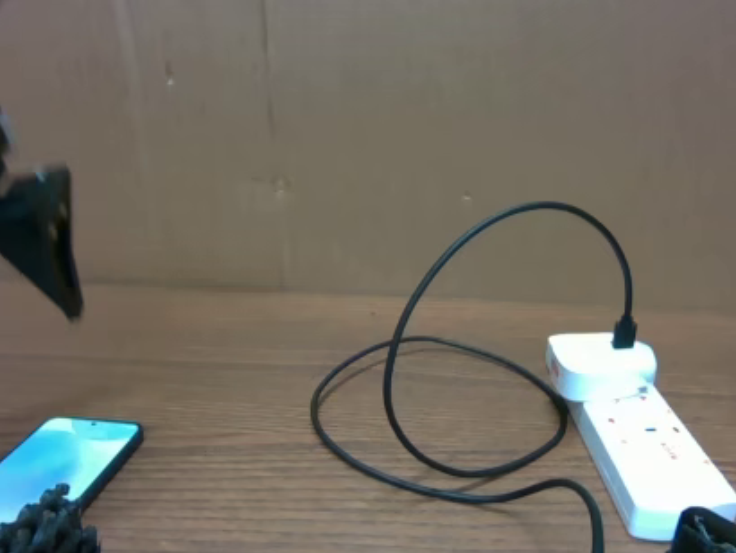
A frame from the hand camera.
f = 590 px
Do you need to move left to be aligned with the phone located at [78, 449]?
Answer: yes
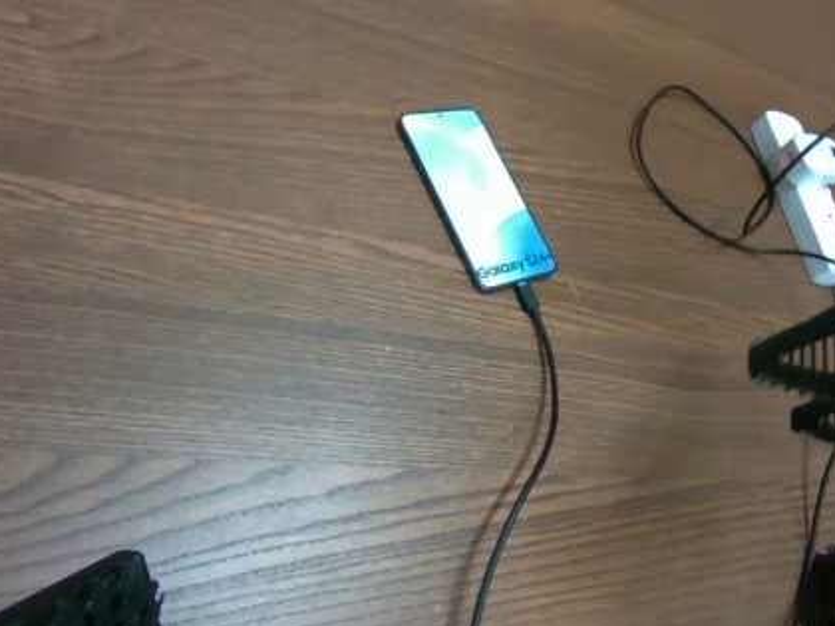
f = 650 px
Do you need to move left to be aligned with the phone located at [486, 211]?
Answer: no
